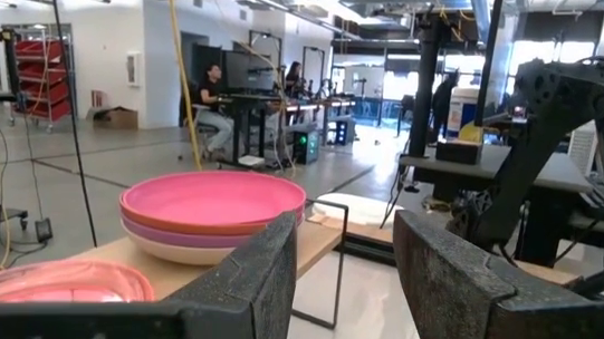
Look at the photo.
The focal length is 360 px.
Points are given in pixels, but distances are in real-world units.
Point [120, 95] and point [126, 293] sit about 6.32 m from each other.
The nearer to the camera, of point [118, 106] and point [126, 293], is point [126, 293].
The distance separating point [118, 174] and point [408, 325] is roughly 3.87 m.
